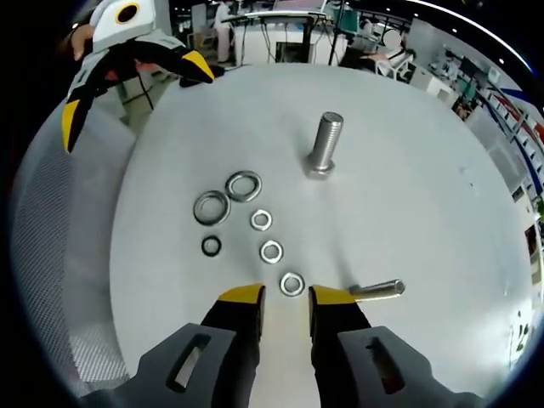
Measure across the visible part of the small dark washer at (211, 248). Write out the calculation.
Physical span ≈ 1.8 cm
Edge pixels: (211, 235), (211, 257)
Span in the image = 257 - 235 = 22 px
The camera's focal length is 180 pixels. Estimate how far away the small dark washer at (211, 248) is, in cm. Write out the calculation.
Depth = focal length × physical span / span in the image = 180 × 1.8 / 22 = 14.7 cm
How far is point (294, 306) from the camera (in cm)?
11.8
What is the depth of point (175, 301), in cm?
11.3
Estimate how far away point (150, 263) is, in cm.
12.5
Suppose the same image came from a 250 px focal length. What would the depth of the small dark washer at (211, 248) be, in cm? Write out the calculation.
Depth = focal length × physical span / span in the image = 250 × 1.8 / 22 = 20.5 cm
